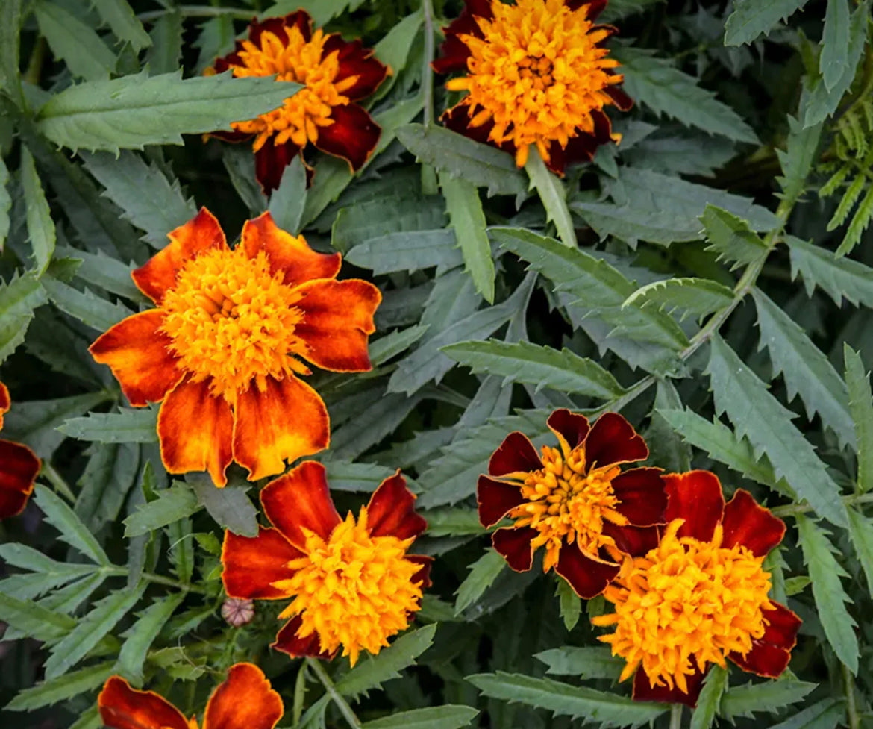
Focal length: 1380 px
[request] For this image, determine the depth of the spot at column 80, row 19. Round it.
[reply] 0.25 m
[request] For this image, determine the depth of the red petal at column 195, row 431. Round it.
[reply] 0.22 m
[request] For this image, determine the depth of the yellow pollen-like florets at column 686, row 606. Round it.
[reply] 0.21 m
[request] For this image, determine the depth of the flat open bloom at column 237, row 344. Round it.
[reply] 0.21 m
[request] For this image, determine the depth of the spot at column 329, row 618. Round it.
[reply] 0.21 m
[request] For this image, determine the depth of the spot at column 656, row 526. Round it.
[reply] 0.22 m
